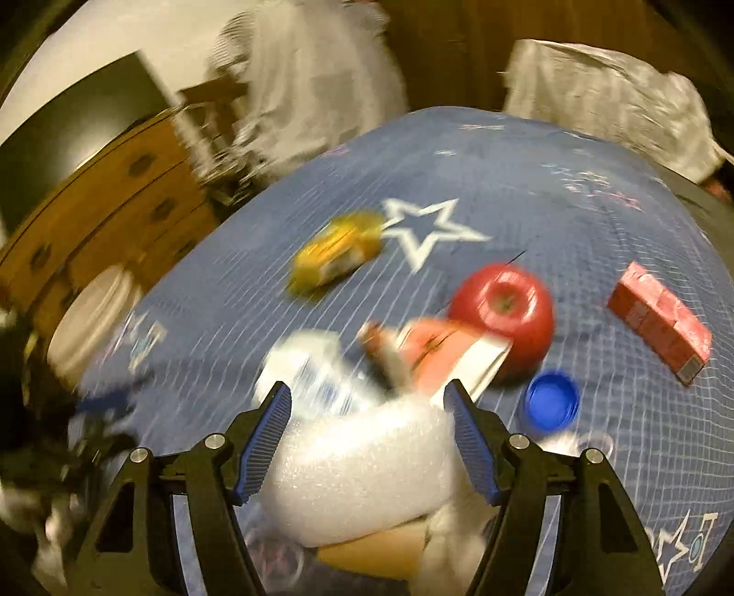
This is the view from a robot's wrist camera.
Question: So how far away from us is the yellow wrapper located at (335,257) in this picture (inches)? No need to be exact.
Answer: It's about 10 inches away.

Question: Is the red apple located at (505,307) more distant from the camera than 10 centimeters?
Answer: Yes.

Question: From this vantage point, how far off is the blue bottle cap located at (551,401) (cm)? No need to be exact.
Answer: About 14 centimeters.

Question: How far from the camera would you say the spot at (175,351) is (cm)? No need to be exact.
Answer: About 24 centimeters from the camera.

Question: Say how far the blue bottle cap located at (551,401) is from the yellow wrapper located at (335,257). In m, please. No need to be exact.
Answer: Just about 0.21 meters.

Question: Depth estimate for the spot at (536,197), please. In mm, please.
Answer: About 328 millimeters.

